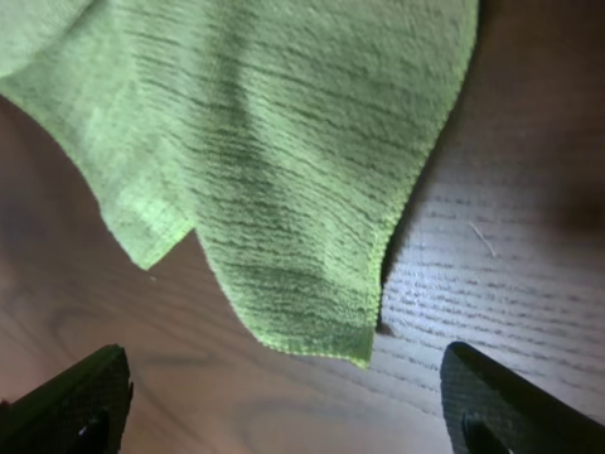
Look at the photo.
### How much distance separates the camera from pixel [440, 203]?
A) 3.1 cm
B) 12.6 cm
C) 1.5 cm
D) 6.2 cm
B) 12.6 cm

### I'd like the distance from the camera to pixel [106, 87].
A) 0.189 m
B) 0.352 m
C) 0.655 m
A) 0.189 m

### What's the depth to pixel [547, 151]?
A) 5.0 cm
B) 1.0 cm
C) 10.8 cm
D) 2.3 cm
C) 10.8 cm

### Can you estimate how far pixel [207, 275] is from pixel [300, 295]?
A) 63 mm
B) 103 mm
A) 63 mm

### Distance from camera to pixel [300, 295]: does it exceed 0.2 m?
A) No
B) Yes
A) No

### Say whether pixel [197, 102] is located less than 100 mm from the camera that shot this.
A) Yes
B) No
B) No

